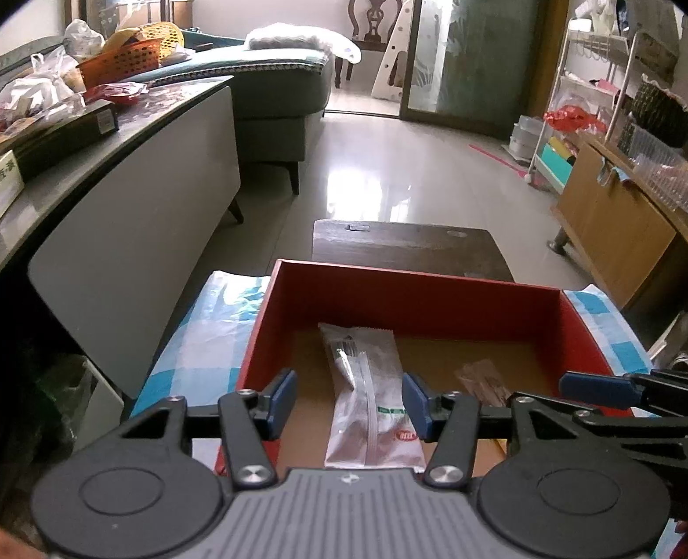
> Is the silver-white snack packet located at (x=369, y=391) nearer the camera than the grey-white counter located at (x=126, y=206), or is it the reverse?
1. the grey-white counter 2. the silver-white snack packet
2. the silver-white snack packet
> What's the depth to the wooden cabinet located at (x=618, y=233)?
1. 78 centimetres 2. 53 centimetres
2. 53 centimetres
> Okay, pixel (x=139, y=62) versus the red box located at (x=416, y=298): which one's closer to the camera?
1. the red box located at (x=416, y=298) 2. pixel (x=139, y=62)
1. the red box located at (x=416, y=298)
> what is distance of the dark wooden stool located at (x=408, y=246) to the camera
1. 14 centimetres 2. 20 centimetres 3. 29 centimetres 4. 43 centimetres
4. 43 centimetres
